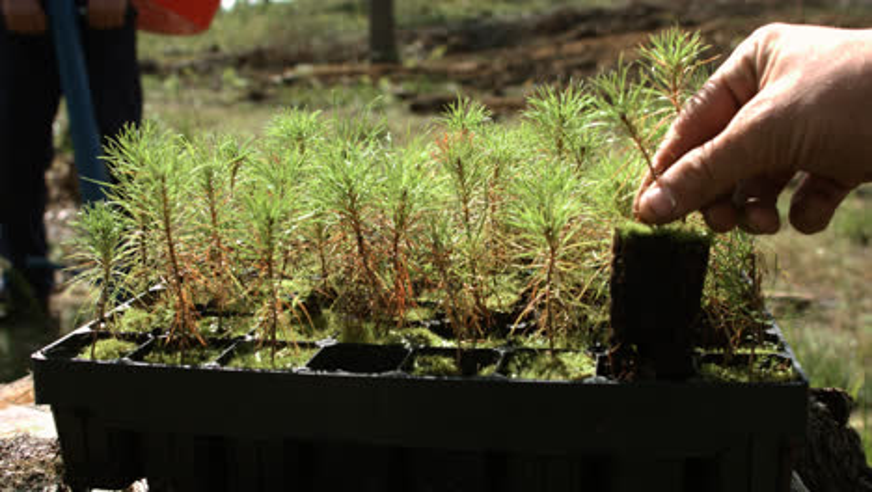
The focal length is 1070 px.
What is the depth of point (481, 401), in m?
0.516
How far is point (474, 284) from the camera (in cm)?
61.8
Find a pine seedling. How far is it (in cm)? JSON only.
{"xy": [468, 194], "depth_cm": 62.7}
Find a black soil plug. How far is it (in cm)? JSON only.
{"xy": [656, 300], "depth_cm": 51.6}
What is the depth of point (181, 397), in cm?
54.4
